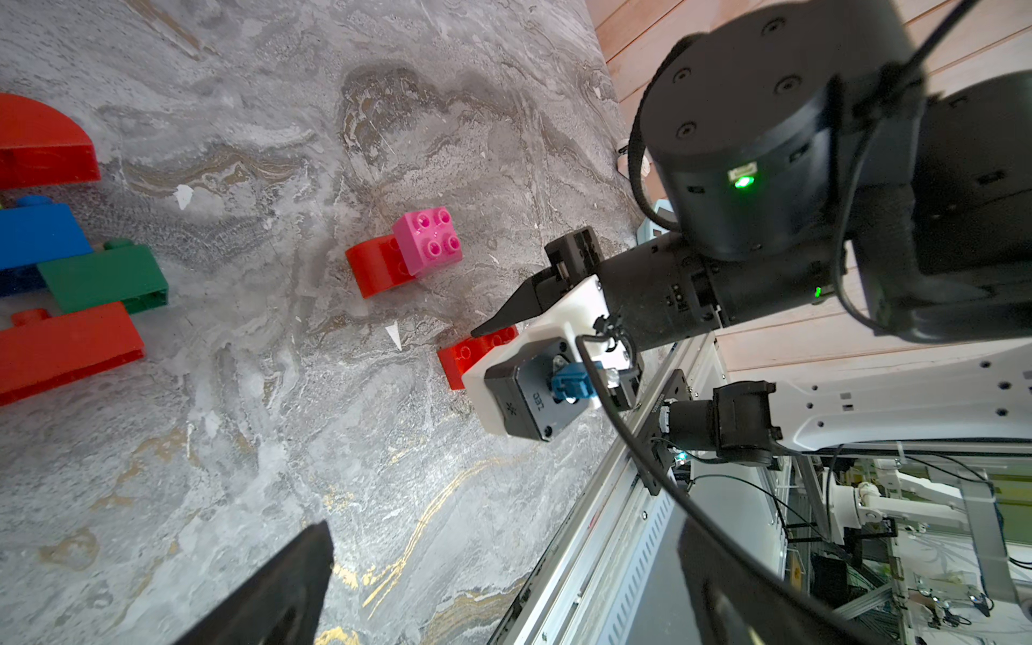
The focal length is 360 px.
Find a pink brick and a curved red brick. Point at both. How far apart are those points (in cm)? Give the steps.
Pink brick: at (428, 240), depth ≈ 22.0 cm
Curved red brick: at (373, 271), depth ≈ 23.4 cm
Difference across the image ≈ 4.1 cm
Depth difference = 23.4 - 22.0 = 1.4 cm
Distance = sqrt(difference across the image^2 + depth difference^2) = sqrt(4.1^2 + 1.4^2) = 4.3 cm
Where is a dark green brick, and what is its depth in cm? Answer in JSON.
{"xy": [103, 279], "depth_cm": 14.2}
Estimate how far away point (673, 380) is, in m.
0.54
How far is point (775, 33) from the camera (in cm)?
12.0
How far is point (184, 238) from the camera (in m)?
0.19
